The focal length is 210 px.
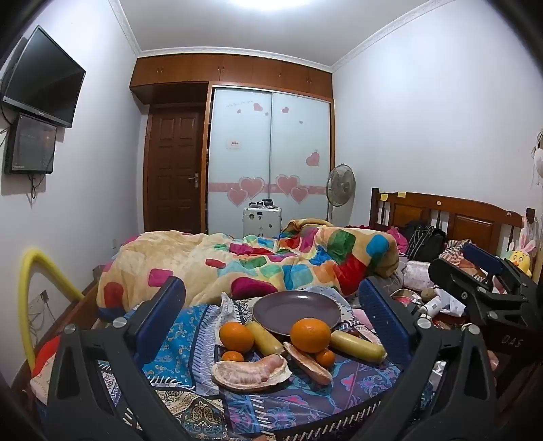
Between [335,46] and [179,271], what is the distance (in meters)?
2.676

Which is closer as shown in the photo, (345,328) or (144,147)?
(345,328)

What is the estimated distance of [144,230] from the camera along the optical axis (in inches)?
101.17

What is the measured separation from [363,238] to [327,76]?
250.6 cm

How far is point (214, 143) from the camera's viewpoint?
2131 millimetres

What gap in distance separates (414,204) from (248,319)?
1.467 m

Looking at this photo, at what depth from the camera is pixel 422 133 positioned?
118.2cm

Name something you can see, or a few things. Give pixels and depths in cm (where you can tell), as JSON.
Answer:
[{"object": "patterned blue cloth", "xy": [190, 343], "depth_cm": 31.2}, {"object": "empty purple plate", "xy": [296, 309], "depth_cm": 46.4}, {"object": "colourful quilt", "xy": [258, 265], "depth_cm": 85.2}, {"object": "yellow foam tube", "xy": [35, 255]}]

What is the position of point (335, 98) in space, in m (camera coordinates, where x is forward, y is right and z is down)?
(2.304, 0.818, -1.569)

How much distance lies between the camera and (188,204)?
267.2 cm

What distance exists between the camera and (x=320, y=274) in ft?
2.530

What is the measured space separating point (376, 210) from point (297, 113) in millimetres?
1456

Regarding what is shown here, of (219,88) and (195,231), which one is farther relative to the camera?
(195,231)

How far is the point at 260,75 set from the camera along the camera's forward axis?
2.058 m

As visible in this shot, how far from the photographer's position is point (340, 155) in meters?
2.338

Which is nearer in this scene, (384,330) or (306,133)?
(384,330)

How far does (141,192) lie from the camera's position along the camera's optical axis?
8.150ft

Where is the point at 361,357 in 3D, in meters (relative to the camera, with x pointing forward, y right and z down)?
(0.271, 0.150, 0.234)
